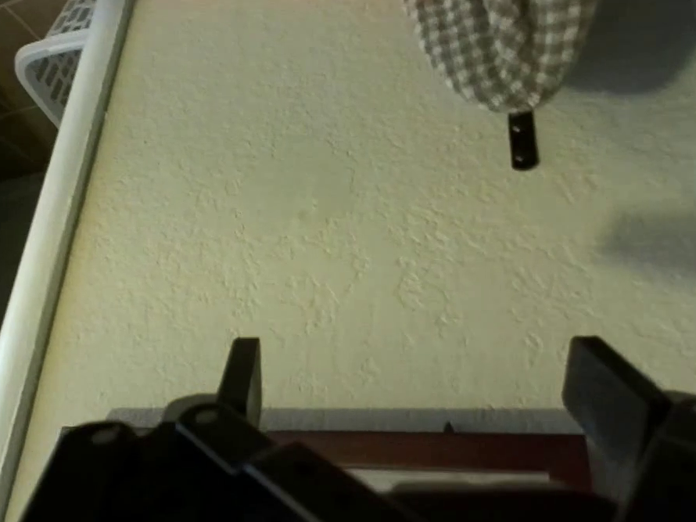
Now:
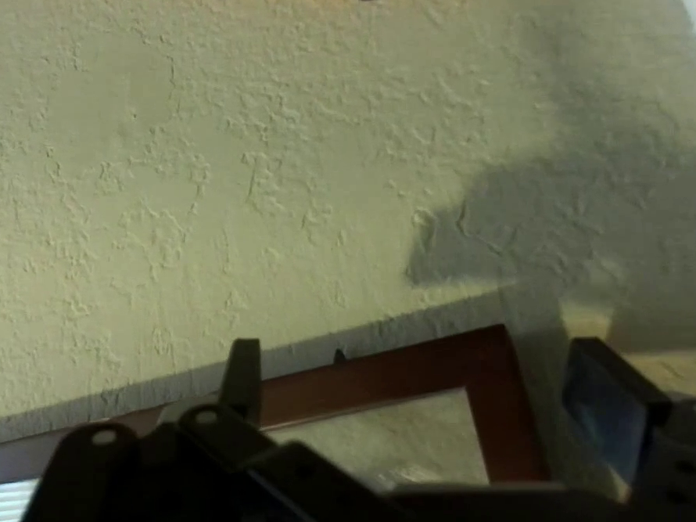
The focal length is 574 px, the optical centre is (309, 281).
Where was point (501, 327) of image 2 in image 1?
[580, 437]
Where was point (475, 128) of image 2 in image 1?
[584, 286]
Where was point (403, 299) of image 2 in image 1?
[505, 397]
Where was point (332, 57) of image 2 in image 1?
[482, 204]
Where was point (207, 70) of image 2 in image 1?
[380, 187]
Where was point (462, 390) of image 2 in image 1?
[545, 473]
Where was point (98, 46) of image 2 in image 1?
[294, 145]
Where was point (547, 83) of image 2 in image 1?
[645, 268]
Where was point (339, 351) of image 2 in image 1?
[448, 423]
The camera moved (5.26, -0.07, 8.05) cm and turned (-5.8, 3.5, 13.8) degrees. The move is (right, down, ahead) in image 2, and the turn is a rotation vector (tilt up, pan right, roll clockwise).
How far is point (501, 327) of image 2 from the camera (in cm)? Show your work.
Match in image 1: (580, 437)
Lens distortion: small
Corrected for the turn = (580, 437) rotated by (5.8, -3.5, -13.8) degrees = (556, 312)
Shift in x = 556 - 501 = 55 px
Pixels from centre = 556 - 309 = 247 px
Depth = (focal length * move right - pixels from centre * move ahead) / shift = (574 * 5.26 - 247 * 8.05) / 55 = (3019.24 - 1988.35) / 55 = 1030.89 / 55 = 18.7 cm
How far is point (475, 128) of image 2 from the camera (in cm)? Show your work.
Match in image 1: (584, 286)
Lens distortion: small
Corrected for the turn = (584, 286) rotated by (5.8, -3.5, -13.8) degrees = (531, 168)
Shift in x = 531 - 475 = 56 px
Pixels from centre = 531 - 309 = 222 px
Depth = (focal length * move right - pixels from centre * move ahead) / shift = (574 * 5.26 - 222 * 8.05) / 56 = (3019.24 - 1787.1) / 56 = 1232.14 / 56 = 22.0 cm
